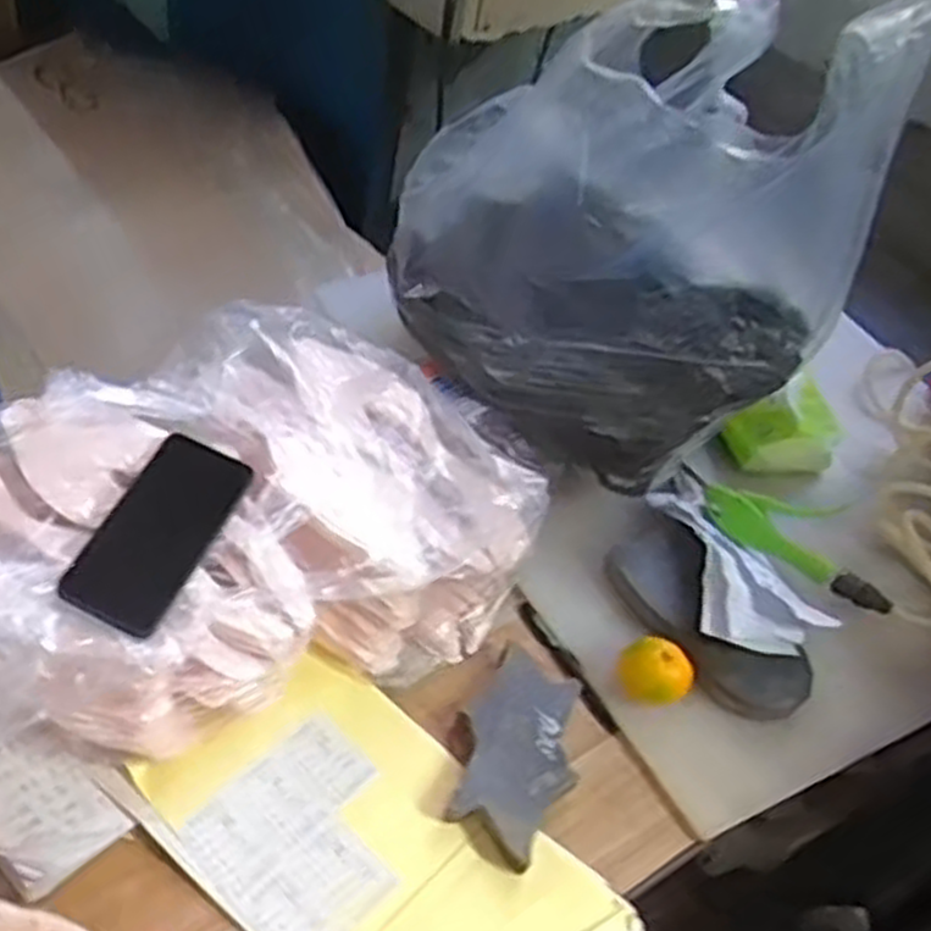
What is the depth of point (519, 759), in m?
0.736
